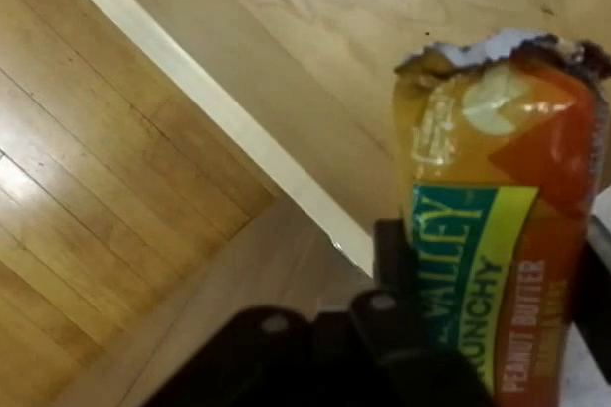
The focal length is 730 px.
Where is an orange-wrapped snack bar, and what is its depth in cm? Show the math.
Position in the image: (499, 235)
Endpoints: (404, 201), (584, 237)
Apparent size = √((584 - 404)² + (237 - 201)²) = 184 px
Actual size ≈ 3.7 cm
Depth = focal length × actual size / apparent size = 730 × 3.7 / 184 = 14.7 cm
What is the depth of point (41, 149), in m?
1.206
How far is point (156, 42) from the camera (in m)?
0.269
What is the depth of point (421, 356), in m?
0.102
